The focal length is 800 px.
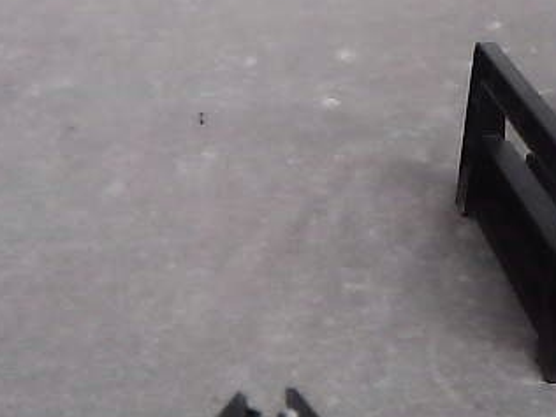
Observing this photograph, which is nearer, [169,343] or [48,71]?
[169,343]

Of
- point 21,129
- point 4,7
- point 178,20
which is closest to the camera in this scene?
point 21,129

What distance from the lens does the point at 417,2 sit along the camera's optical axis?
0.622 m

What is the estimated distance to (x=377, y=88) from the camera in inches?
19.34

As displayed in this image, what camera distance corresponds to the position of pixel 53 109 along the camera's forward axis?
485 mm

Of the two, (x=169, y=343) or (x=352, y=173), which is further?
(x=352, y=173)

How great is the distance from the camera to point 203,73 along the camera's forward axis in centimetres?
52.4

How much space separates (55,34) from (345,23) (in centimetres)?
21.6

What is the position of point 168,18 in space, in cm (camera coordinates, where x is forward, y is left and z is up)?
(61.6, 8.5, 14.6)

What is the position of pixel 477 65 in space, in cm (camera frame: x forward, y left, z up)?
(34.3, -8.5, 6.1)

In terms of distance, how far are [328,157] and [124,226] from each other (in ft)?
0.378

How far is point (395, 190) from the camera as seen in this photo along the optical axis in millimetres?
392

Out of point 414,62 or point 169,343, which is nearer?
point 169,343

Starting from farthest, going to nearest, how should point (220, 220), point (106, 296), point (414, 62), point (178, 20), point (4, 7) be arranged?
point (4, 7)
point (178, 20)
point (414, 62)
point (220, 220)
point (106, 296)

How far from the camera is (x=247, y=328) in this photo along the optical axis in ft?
1.020

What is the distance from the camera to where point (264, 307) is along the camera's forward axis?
1.054 feet

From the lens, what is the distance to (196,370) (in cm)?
29.2

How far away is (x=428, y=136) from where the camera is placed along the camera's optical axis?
1.440 ft

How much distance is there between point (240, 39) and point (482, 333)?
33.3cm

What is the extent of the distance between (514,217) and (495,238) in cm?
2.6

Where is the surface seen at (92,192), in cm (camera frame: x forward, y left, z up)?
(40.1, 9.3, 0.8)

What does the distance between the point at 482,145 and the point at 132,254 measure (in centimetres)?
16.1

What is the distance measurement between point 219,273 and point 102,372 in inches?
2.75
